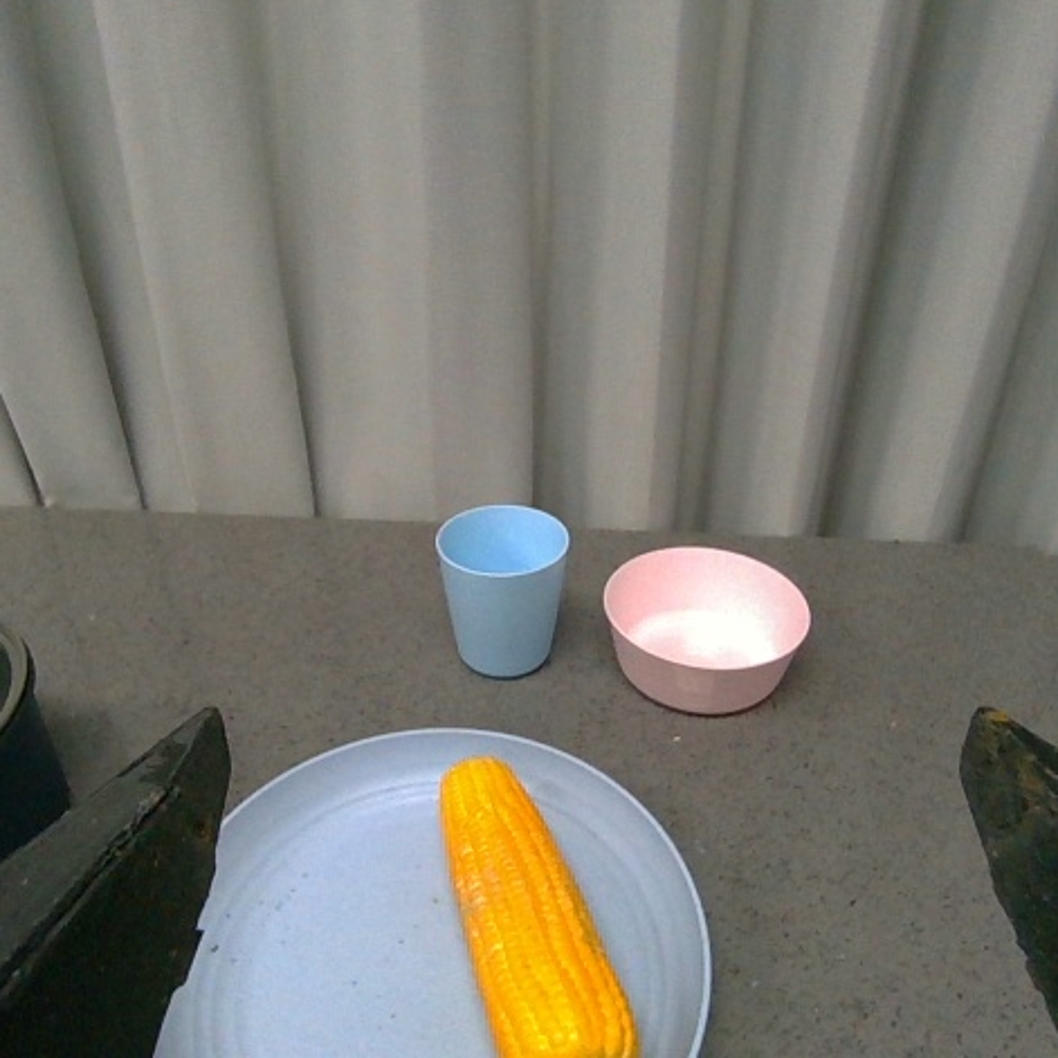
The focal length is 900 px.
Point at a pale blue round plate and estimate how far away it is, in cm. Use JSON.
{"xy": [326, 901], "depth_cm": 40.1}
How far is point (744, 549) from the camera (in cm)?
67.7
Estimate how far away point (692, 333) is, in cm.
64.4
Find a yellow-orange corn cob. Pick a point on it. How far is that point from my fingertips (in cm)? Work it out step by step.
Where the fingertips would meet: at (574, 730), depth ≈ 10.0 cm
Yellow-orange corn cob: at (531, 910), depth ≈ 34.4 cm
Ahead = object depth - fingertip depth = 34.4 - 10.0 = 24.4 cm
Right of the fingertips ≈ 0.3 cm
Down from the fingertips ≈ 12.4 cm
Straight-line distance = √(ahead² + right² + down²) = √(24.4² + 0.3² + 12.4²) = 27.4 cm
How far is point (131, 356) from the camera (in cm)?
67.3
